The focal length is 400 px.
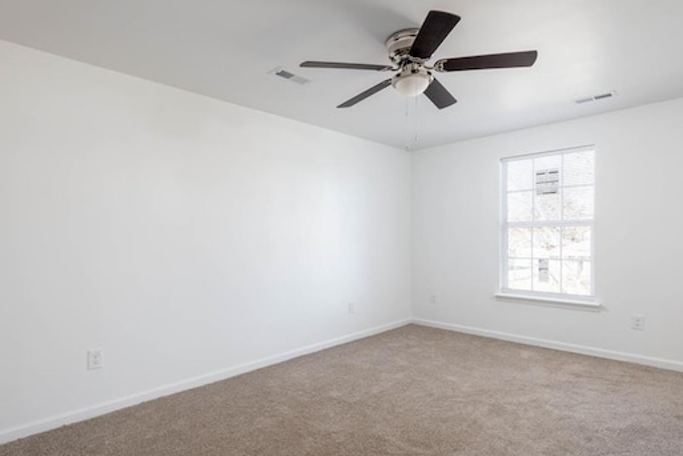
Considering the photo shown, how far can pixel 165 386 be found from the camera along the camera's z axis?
296cm

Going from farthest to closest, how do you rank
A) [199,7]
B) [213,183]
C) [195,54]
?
[213,183] → [195,54] → [199,7]

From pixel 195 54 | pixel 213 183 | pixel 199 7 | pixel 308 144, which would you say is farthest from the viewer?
pixel 308 144

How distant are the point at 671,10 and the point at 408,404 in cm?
278

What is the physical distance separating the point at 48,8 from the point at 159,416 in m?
2.46

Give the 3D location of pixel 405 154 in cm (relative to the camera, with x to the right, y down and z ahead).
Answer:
(86, -98, 535)

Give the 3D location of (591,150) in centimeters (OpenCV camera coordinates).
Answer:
(250, -77, 399)

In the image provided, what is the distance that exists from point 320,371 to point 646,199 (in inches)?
132

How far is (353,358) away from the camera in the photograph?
385 centimetres

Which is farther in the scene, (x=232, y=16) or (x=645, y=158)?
(x=645, y=158)

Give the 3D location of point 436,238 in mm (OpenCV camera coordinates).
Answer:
(1215, 135, 5094)

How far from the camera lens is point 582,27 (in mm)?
2294

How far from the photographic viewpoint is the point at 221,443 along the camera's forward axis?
2.26m

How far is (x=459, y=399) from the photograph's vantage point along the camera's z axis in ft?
9.39

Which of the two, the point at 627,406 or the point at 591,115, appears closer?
the point at 627,406

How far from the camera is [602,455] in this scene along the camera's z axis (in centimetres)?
212

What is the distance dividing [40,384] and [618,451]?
3.42 metres

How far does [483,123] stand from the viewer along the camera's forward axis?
13.5 ft

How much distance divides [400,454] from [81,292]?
2246mm

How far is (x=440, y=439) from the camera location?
2291 millimetres

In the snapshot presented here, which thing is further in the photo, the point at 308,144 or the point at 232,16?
the point at 308,144

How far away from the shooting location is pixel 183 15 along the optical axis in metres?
2.14

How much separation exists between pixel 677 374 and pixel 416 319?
2694mm
